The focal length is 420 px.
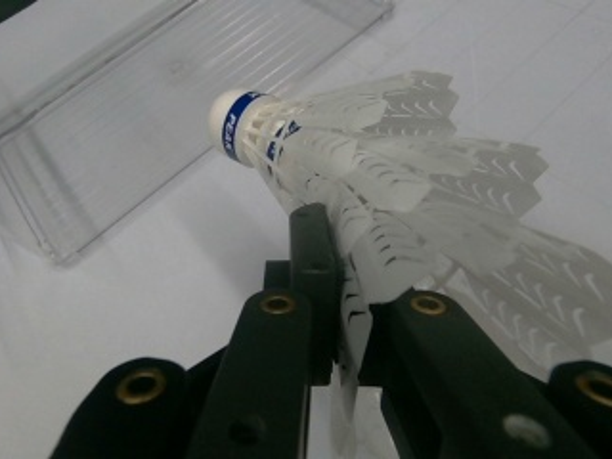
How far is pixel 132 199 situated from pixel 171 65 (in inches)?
4.14

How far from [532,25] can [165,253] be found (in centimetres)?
23.5

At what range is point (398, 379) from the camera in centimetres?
7.0

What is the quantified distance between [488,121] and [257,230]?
127 millimetres

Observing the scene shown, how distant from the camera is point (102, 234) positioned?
0.218 meters

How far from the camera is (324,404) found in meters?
0.159

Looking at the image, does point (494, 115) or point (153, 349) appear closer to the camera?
point (153, 349)

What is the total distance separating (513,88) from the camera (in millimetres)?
215

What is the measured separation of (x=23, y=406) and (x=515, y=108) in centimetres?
27.1

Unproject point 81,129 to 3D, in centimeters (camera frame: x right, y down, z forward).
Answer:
(-14.4, -6.4, 26.1)

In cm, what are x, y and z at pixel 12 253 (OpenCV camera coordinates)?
(-16.2, 1.3, 22.3)

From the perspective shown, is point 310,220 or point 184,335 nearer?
point 310,220

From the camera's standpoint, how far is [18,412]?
17.9cm

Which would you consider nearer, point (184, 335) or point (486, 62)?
point (184, 335)

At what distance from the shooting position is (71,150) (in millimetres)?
252

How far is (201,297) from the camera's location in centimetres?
19.0

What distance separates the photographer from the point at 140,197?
224 mm

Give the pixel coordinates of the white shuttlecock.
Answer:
[341,180]
